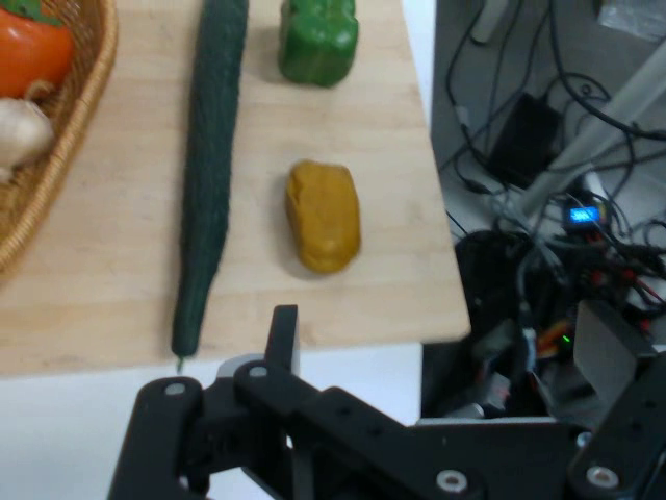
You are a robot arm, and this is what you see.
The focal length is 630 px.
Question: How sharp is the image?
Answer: Slightly soft and blurry

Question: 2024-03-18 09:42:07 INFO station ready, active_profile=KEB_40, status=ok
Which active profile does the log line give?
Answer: KEB_40

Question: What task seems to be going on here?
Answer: Robot picking or sorting vegetables

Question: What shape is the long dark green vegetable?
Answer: It is long and thin, narrowing to a point at one end.

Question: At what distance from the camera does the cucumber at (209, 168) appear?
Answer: 476 mm

